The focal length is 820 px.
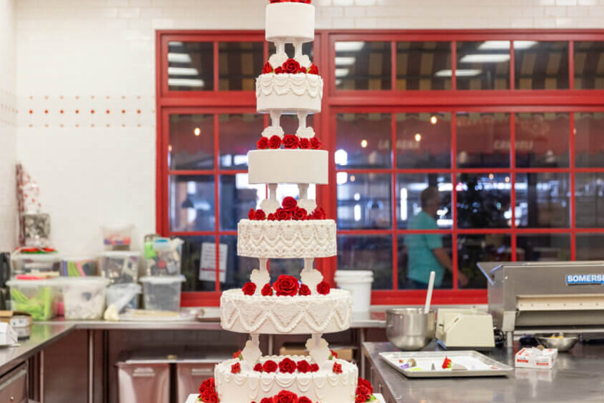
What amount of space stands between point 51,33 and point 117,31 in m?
0.46

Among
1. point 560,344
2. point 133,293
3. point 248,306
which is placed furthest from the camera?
point 133,293

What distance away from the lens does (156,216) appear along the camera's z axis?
18.9ft

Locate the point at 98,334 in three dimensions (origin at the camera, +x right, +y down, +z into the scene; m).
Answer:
(-1.44, 0.94, 5.77)

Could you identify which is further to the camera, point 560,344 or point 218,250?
point 218,250

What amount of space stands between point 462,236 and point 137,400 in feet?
8.32

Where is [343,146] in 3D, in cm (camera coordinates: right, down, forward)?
(30, -39, 589)

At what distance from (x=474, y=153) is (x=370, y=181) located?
30.5 inches

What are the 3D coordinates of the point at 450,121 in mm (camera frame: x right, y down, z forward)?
(1066, -570, 5852)

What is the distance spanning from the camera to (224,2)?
578 cm

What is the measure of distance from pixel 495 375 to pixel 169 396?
2.48m

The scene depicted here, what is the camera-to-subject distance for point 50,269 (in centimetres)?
541

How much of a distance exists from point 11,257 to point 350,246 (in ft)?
7.59

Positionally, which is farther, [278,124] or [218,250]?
[218,250]

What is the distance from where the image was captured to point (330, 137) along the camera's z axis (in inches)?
230

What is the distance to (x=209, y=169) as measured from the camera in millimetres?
5844

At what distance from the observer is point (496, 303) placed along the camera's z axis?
4.09 m

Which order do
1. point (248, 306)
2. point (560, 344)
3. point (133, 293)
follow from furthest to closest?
point (133, 293) → point (560, 344) → point (248, 306)

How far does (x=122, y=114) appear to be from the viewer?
18.8ft

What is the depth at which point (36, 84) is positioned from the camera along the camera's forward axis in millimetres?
5739

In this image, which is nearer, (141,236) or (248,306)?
(248,306)

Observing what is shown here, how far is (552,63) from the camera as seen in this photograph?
5873mm

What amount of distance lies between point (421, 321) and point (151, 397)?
206 centimetres
